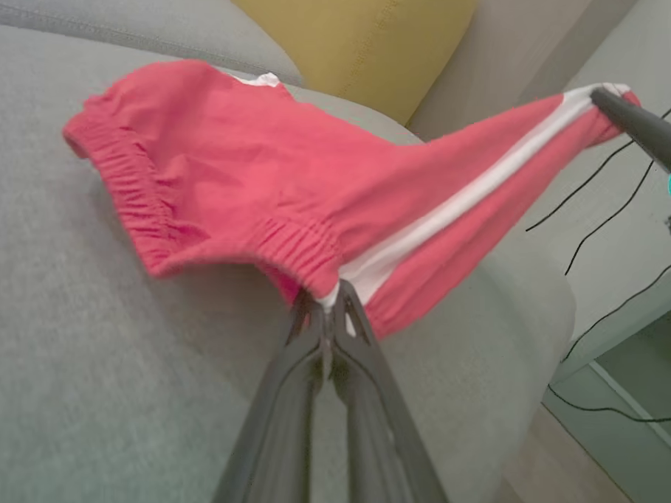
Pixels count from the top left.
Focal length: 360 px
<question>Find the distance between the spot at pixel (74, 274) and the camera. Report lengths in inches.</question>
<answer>5.7 inches</answer>
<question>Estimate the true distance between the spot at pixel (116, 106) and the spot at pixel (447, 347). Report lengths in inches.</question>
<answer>9.3 inches</answer>
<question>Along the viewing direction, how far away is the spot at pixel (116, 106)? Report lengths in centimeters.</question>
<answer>15.8 centimeters</answer>
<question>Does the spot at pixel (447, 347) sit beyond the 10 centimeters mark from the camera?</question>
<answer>yes</answer>
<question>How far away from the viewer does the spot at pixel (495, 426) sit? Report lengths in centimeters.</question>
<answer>23.1 centimeters</answer>
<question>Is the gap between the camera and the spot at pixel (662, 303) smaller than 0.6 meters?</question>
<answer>no</answer>
